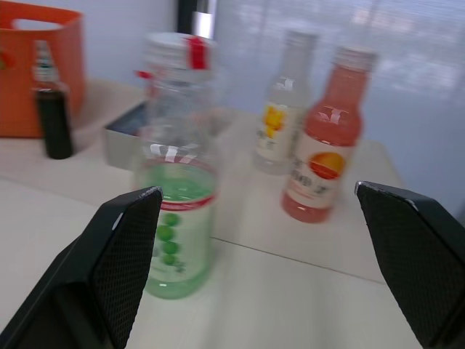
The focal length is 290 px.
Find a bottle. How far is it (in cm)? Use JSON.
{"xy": [331, 132], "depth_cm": 30.0}
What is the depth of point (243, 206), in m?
0.357
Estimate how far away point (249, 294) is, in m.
0.253
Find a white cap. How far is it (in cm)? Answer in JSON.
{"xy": [356, 58], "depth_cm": 26.9}
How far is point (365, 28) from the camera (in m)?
0.654
